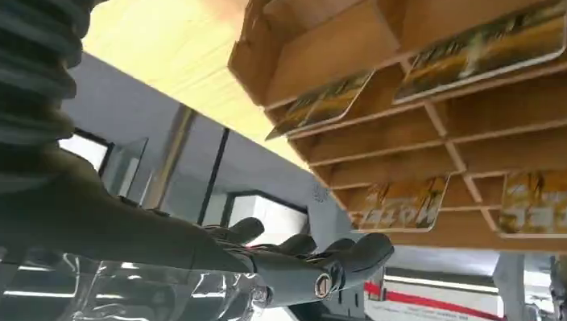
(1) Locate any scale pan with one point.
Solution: The camera can't see the scale pan from here.
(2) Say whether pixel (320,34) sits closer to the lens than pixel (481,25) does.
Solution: Nope.
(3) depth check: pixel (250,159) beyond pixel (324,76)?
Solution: Yep.
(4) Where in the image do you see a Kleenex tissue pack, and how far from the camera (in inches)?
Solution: I can't answer that: there isn't a Kleenex tissue pack in the photo.
